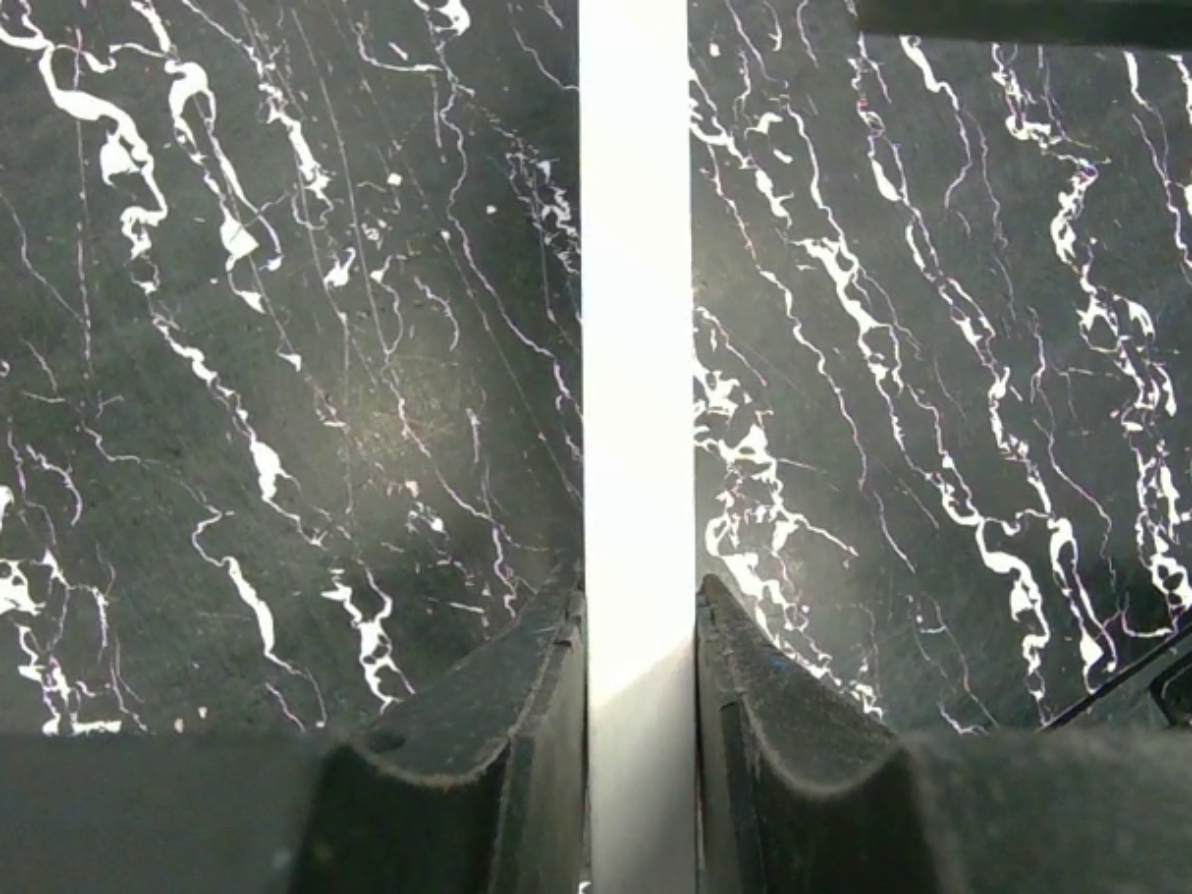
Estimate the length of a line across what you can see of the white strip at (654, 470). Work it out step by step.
Real span ≈ 1.5 cm
Opposite edges: (586, 472), (692, 470)
Span in pixels = sqrt((692 - 586)^2 + (472 - 470)^2) = 106 px
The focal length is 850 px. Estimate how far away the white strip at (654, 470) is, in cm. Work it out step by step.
Distance = focal length * real span / span in pixels = 850 * 1.5 / 106 = 12.0 cm
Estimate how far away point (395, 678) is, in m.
0.421
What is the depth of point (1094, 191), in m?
0.529
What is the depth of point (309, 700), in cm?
41.1
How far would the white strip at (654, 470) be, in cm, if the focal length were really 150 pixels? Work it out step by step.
Distance = focal length * real span / span in pixels = 150 * 1.5 / 106 = 2.1 cm
